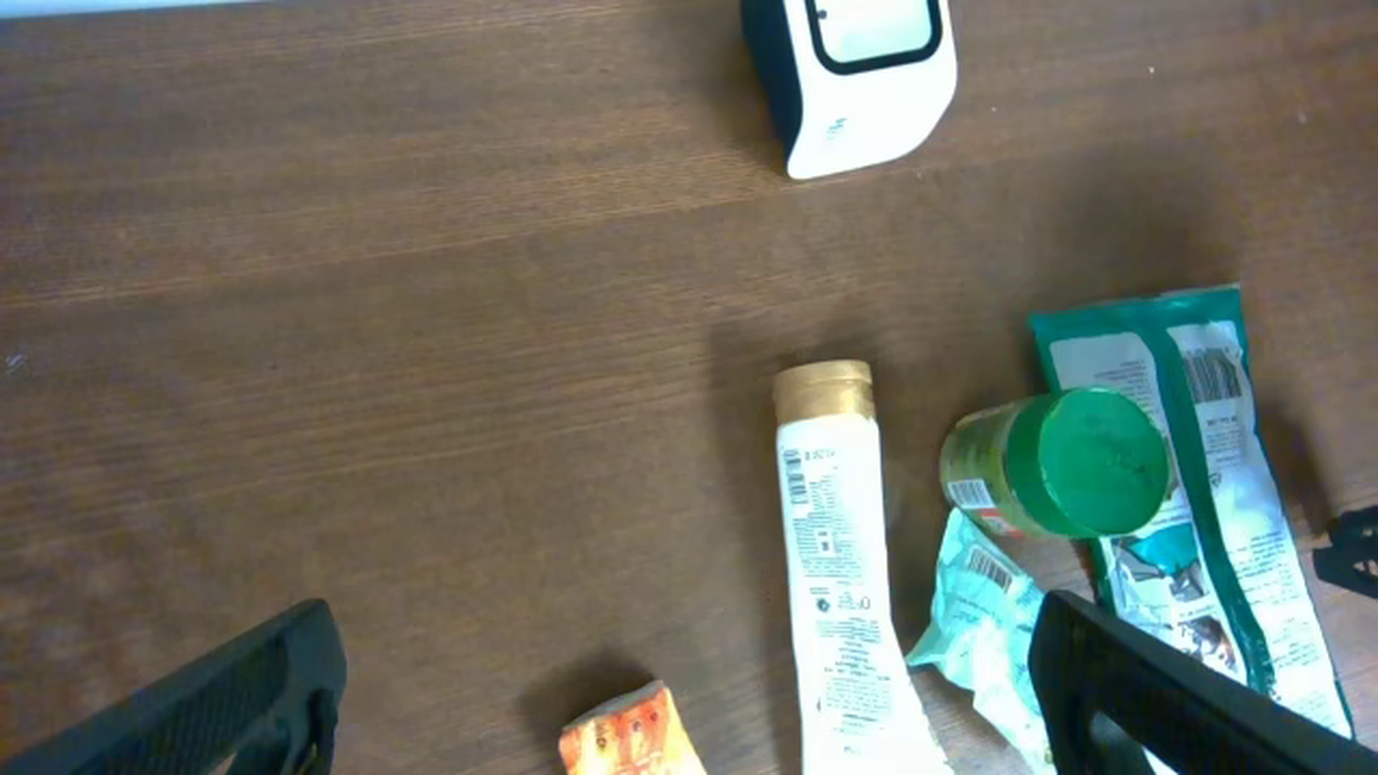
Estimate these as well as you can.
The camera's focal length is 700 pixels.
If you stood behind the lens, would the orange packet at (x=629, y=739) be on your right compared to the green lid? No.
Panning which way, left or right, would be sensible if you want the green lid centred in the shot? Right.
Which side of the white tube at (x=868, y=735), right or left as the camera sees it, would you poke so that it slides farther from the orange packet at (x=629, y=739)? Left.
